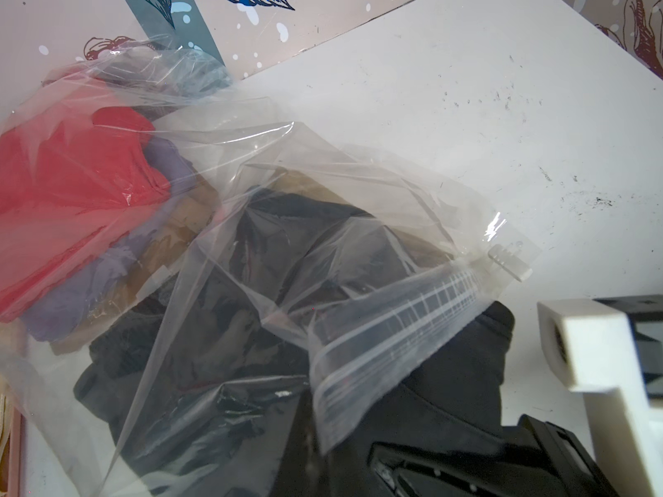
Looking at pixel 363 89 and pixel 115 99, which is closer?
pixel 115 99

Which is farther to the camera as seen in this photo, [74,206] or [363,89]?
[363,89]

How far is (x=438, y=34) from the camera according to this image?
46.4cm

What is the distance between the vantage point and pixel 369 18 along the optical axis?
513mm

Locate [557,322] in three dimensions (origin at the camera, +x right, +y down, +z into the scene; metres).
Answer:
(0.090, 0.028, 0.118)

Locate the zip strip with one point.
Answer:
(392, 327)

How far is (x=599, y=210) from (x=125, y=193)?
0.55 meters

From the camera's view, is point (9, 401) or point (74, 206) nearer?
point (74, 206)

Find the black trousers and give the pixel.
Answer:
(457, 378)

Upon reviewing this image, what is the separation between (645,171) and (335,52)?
1.486ft

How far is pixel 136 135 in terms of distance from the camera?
1.022 feet

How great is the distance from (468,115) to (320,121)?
0.697 ft

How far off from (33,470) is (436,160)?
59.3 cm

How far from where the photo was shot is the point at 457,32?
0.46 meters

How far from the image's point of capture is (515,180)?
14.61 inches

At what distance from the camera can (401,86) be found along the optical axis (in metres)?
0.43

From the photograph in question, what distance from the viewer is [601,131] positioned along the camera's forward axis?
38.5 cm

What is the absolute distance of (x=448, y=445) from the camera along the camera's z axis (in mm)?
145

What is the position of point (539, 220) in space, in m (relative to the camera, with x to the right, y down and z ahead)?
(0.251, -0.032, 0.352)
